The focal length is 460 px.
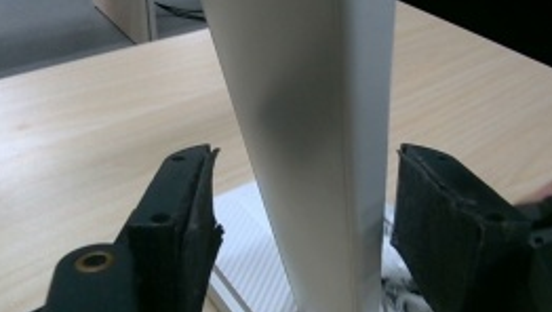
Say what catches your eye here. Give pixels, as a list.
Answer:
- lamp post (308, 106)

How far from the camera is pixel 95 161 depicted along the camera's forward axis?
33.5 cm

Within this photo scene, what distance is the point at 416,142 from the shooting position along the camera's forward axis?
15.09 inches

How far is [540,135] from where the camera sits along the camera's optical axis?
40.6 cm

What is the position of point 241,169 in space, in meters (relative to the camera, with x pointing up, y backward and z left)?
(-0.010, -0.339, 0.026)

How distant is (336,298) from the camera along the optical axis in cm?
14.0

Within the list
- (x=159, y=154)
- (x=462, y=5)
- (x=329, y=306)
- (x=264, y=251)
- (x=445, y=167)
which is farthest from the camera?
(x=462, y=5)

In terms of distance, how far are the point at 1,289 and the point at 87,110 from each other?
0.174 metres

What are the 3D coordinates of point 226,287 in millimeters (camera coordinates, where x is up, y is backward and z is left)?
(-69, -241, 26)

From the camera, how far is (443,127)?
403mm

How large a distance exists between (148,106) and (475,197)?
13.78 inches

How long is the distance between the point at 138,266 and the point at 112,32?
2.054 m

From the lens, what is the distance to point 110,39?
188.7cm

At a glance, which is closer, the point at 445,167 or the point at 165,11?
the point at 445,167

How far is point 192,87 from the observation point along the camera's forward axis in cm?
42.3

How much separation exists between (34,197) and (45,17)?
2020 mm

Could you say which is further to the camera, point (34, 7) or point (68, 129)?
point (34, 7)

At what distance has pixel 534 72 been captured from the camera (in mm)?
498
